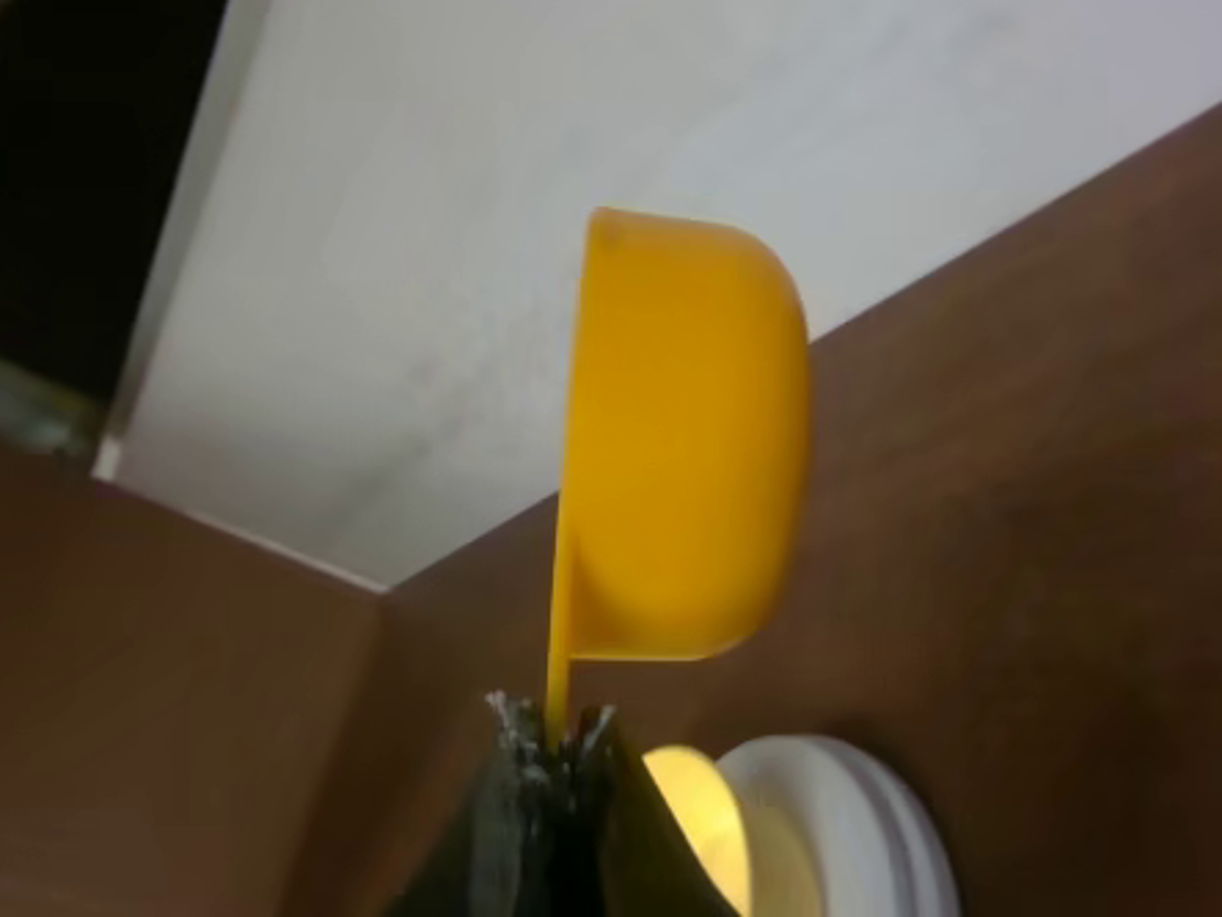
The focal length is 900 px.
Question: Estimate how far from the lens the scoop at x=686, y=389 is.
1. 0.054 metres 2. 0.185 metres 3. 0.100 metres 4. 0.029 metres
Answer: 3.

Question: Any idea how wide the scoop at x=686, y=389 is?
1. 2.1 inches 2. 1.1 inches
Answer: 2.

